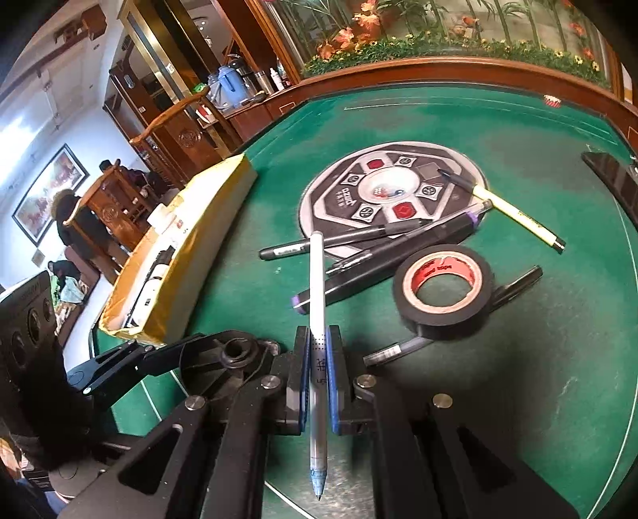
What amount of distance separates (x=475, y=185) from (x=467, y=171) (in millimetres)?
37

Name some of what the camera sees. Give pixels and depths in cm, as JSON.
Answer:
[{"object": "round grey control panel", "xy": [383, 196], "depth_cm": 21.9}, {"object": "purple-ended marker", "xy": [383, 266], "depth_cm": 15.9}, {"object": "black marker", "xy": [331, 242], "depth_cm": 20.3}, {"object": "white pen", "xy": [317, 304], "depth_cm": 12.4}, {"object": "yellow pen", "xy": [518, 218], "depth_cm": 13.9}]

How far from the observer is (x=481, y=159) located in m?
0.200

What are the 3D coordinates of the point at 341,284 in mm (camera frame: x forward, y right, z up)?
(164, 16, -11)

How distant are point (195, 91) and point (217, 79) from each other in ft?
1.327

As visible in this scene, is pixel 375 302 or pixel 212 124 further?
pixel 212 124

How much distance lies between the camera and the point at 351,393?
0.076 metres

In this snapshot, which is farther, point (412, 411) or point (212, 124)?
point (212, 124)

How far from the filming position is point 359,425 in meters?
0.064

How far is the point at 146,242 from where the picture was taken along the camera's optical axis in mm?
342

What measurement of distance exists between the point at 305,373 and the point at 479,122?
372 mm

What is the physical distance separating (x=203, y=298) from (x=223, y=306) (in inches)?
1.43

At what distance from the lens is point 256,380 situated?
3.06 inches

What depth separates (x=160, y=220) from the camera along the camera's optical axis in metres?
0.260

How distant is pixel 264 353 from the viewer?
0.142 meters

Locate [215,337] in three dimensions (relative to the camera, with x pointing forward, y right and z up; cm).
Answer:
(15.5, -7.2, -4.8)

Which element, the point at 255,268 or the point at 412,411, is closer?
the point at 412,411

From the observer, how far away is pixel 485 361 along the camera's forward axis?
10.6cm
